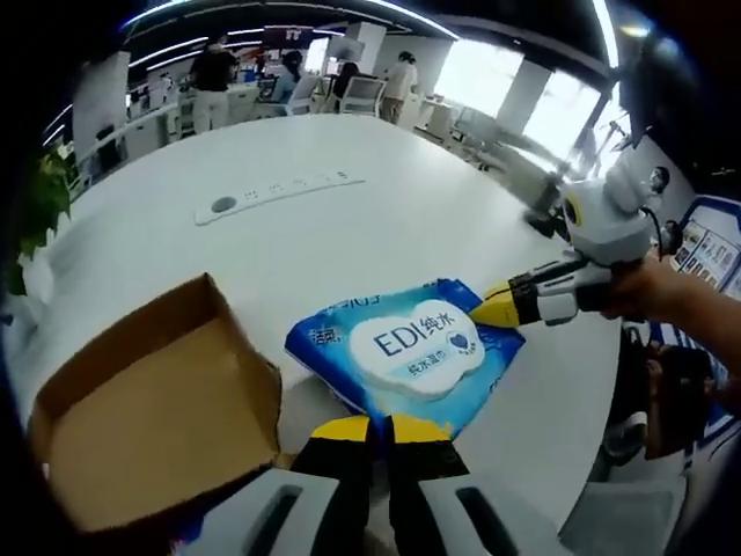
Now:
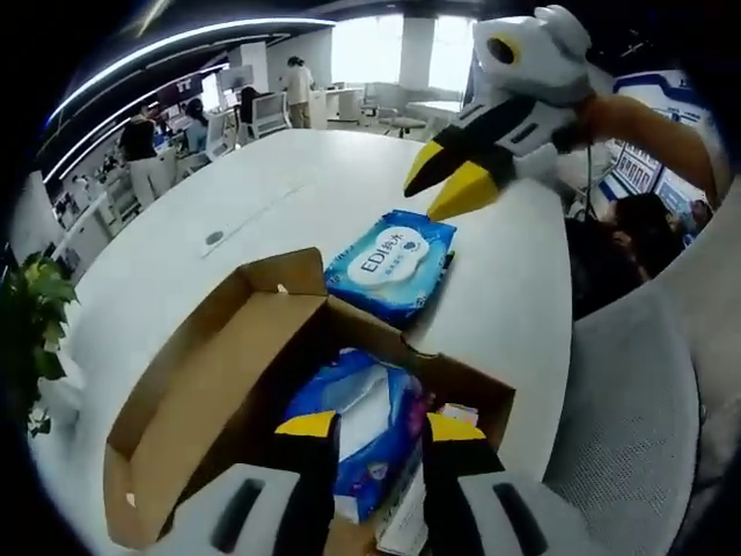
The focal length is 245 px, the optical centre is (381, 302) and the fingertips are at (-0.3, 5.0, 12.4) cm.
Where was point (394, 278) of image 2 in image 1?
[417, 385]
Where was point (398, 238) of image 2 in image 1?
[447, 321]
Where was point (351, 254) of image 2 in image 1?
[370, 309]
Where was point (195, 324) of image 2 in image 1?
[136, 326]
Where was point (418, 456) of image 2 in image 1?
out of view
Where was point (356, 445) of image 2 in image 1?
out of view
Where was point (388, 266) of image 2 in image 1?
[417, 360]
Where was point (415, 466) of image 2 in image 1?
out of view
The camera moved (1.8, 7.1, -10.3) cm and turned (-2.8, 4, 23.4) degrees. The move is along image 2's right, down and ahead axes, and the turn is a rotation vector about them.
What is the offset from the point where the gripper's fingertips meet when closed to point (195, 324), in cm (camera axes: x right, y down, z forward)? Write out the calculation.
Same point in image 1: (136, 326)
Lens distortion: too large to triangulate
Depth by eye ≈ 21.4 cm
Right of the camera ≈ -20.9 cm
Down from the camera ≈ 2.5 cm
Offset = (right, down, depth) - fingertips = (-20.9, 2.5, 21.4) - (-0.3, 5.0, 12.4) = (-20.6, -2.5, 9.0) cm
Would closing now pinch that exact spot? no
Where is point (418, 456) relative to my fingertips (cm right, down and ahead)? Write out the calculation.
Same point in image 1: out of view, so can't triangulate
Depth by eye ≈ 15.6 cm
Right of the camera ≈ 2.8 cm
Down from the camera ≈ 11.6 cm
Offset = (right, down, depth) - fingertips = (2.8, 11.6, 15.6) - (-0.3, 5.0, 12.4) = (3.1, 6.6, 3.2) cm
Would closing now pinch that exact spot? no
